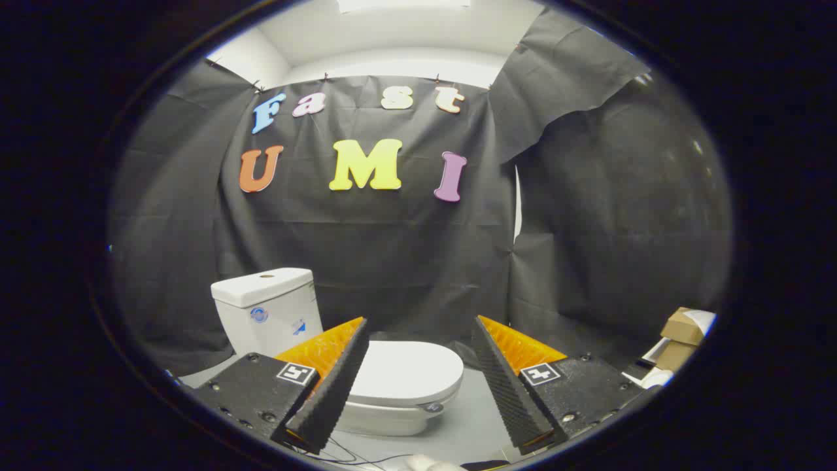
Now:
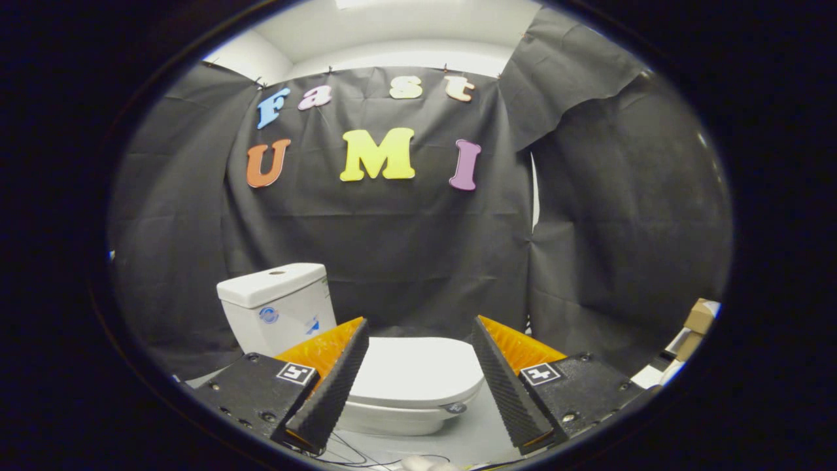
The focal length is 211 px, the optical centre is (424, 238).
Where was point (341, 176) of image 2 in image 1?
[330, 185]
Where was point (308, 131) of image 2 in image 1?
[300, 138]
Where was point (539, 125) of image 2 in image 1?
[524, 138]
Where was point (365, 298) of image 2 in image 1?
[349, 303]
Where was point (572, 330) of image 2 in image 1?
[551, 337]
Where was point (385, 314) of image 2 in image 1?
[369, 320]
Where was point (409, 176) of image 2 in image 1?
[395, 187]
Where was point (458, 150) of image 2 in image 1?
[443, 162]
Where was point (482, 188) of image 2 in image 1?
[466, 199]
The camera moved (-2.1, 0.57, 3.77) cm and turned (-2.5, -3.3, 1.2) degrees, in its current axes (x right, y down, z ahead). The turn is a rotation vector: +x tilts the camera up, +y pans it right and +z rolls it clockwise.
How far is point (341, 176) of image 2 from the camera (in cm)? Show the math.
Match in image 1: (330, 185)
Lens distortion: too large to triangulate
Estimated depth: about 97.8 cm
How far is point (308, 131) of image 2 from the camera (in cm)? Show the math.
Match in image 1: (300, 138)
Lens distortion: too large to triangulate
Estimated depth: about 90.9 cm
